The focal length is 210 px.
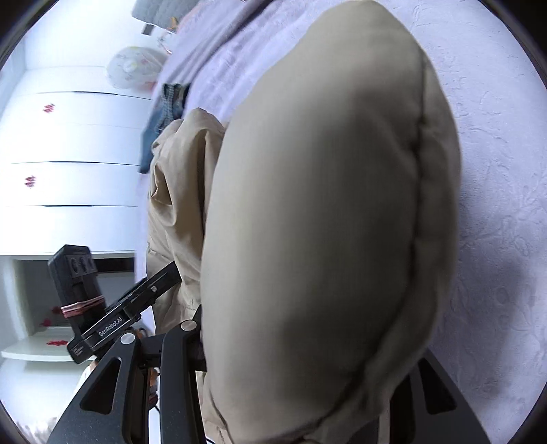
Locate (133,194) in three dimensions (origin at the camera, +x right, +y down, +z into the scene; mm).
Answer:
(-1123, -318, 1480)

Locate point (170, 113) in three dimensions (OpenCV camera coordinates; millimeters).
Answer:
(-289, -353, 501)

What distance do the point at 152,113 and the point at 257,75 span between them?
2.277ft

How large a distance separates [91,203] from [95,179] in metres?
0.197

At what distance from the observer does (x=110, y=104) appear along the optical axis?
120.8 cm

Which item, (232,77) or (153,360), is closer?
(153,360)

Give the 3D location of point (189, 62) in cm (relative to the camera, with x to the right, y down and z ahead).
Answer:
(-25.6, -55.7, 48.4)

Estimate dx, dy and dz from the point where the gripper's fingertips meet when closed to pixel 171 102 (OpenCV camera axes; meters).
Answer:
(-0.292, -0.430, 0.369)

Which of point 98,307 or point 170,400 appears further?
point 98,307

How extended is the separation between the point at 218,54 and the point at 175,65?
0.436 meters

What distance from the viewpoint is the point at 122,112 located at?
4.353 feet

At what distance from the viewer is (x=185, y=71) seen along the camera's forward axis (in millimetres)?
505

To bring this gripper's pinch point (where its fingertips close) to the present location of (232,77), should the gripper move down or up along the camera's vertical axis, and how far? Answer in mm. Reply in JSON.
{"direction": "up", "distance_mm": 343}

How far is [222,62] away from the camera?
1.221 feet

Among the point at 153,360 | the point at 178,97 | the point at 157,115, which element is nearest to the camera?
the point at 153,360

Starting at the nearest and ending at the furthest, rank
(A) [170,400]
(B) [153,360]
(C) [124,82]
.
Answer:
(A) [170,400]
(B) [153,360]
(C) [124,82]

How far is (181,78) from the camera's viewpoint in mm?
523

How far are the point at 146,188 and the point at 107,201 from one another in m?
0.949

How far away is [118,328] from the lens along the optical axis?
0.452 feet

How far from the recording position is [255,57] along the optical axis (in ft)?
0.932

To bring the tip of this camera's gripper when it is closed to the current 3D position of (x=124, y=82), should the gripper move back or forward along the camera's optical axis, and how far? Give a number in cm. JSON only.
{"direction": "forward", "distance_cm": 98.8}

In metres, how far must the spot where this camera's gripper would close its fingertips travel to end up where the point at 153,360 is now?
0.082

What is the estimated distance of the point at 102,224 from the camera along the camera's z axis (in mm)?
1280

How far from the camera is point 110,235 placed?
52.39 inches

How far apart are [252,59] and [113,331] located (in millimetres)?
448

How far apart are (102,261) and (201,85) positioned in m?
1.652
